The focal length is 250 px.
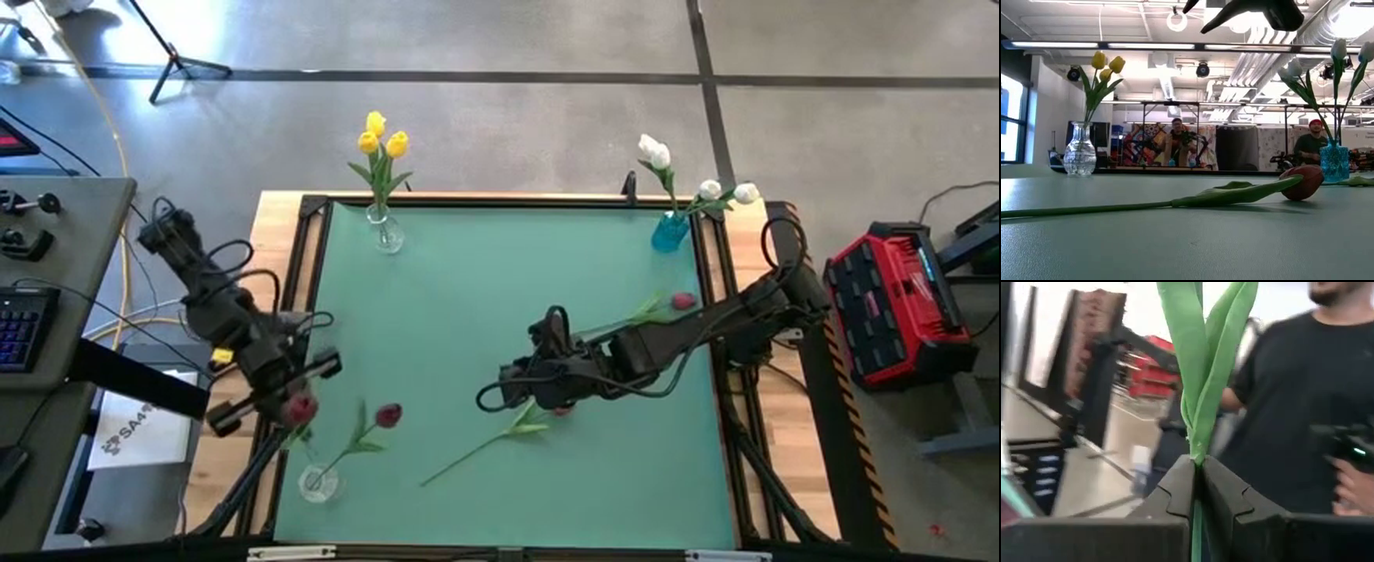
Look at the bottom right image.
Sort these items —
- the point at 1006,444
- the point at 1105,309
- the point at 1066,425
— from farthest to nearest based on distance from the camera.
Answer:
the point at 1105,309 > the point at 1066,425 > the point at 1006,444

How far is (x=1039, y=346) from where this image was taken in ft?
11.132

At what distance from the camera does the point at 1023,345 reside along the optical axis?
367.3 centimetres

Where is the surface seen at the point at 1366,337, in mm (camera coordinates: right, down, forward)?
(383, -180, 555)

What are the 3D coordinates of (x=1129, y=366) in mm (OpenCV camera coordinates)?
(-1173, -1105, 5033)

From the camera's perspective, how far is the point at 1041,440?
0.805 meters

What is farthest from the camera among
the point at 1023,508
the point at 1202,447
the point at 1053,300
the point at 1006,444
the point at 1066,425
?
the point at 1053,300

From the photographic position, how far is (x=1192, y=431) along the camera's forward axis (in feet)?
0.327

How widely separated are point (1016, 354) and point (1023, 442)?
12.763ft

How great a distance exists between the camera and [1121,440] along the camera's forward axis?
3.383m

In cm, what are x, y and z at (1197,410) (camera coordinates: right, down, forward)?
(0.4, -0.4, 9.9)

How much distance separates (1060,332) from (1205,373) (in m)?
3.583

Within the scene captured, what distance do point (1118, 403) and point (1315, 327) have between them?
454.0 cm

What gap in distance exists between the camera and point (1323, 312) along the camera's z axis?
2.001ft

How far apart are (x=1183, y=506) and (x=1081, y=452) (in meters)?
2.938

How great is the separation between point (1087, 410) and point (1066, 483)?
1.512 m

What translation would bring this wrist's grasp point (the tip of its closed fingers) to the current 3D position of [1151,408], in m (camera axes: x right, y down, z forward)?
(-0.766, -0.304, 5.139)

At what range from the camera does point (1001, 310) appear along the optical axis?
1.881 ft

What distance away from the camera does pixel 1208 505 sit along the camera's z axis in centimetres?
8.5

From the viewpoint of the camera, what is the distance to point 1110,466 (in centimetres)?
260.0

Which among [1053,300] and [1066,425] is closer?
[1066,425]

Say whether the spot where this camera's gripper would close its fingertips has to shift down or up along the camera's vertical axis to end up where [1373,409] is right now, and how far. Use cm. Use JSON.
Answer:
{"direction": "up", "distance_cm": 4.4}

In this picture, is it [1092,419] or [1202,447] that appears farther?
[1092,419]

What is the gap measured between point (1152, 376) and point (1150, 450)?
3.876m

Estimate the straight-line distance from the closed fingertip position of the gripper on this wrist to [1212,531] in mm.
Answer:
33

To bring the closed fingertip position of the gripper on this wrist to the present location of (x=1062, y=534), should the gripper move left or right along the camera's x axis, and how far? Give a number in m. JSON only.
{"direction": "left", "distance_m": 0.021}

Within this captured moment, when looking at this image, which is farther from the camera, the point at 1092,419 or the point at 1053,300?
the point at 1053,300
